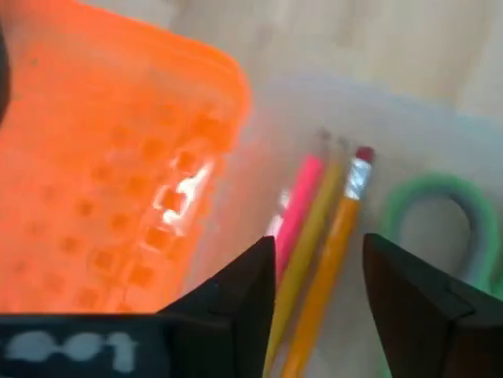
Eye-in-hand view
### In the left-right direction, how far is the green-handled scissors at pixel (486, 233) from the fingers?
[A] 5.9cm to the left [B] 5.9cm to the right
[B] 5.9cm to the right

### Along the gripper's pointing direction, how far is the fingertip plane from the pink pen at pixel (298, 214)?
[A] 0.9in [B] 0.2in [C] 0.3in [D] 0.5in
[A] 0.9in

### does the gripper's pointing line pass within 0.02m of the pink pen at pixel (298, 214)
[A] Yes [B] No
[A] Yes

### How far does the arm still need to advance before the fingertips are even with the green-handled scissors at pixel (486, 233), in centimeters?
1.1cm

